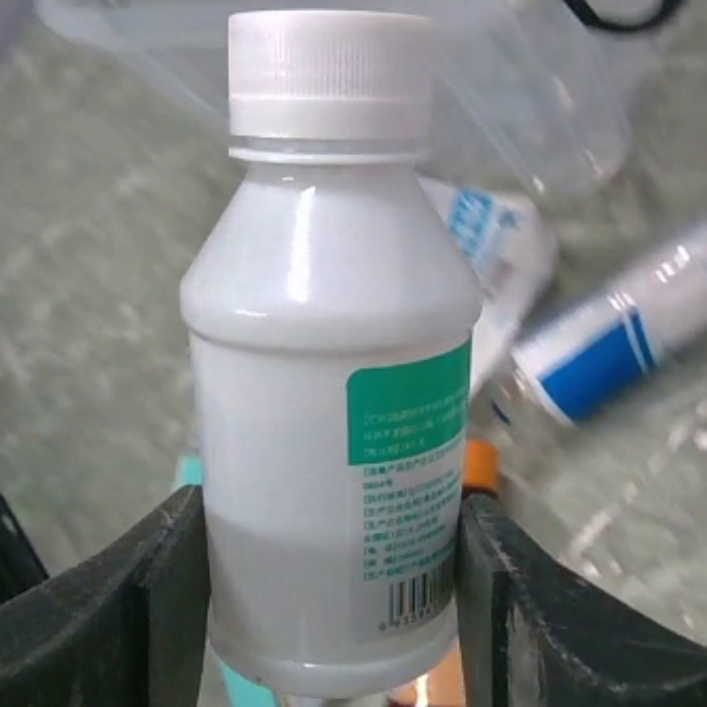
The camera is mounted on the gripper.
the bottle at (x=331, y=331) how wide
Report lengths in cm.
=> 4.1 cm.
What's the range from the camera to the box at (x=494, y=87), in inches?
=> 10.6 in.
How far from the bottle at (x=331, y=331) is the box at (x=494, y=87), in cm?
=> 18.9 cm.
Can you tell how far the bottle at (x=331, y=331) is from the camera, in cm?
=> 11.1 cm.
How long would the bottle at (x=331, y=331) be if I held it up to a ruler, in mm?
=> 100 mm.
